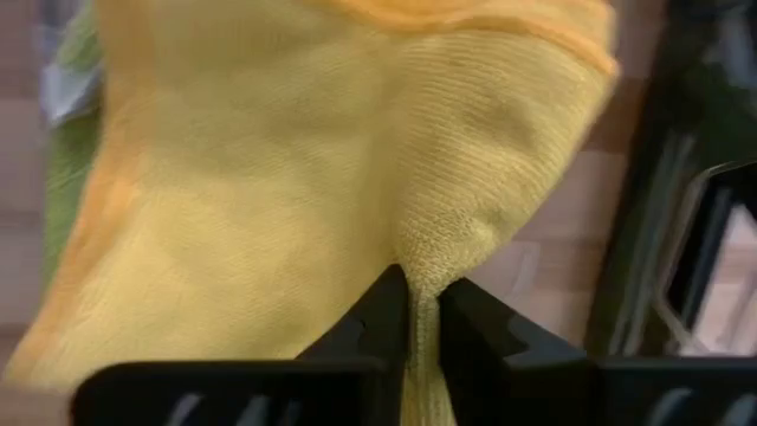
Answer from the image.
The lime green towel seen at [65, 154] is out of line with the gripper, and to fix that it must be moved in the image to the right.
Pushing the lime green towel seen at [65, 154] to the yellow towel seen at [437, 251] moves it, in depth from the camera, closer
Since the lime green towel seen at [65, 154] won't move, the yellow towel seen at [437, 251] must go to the left in the image to meet it.
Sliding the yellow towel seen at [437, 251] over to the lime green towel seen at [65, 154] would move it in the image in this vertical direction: up.
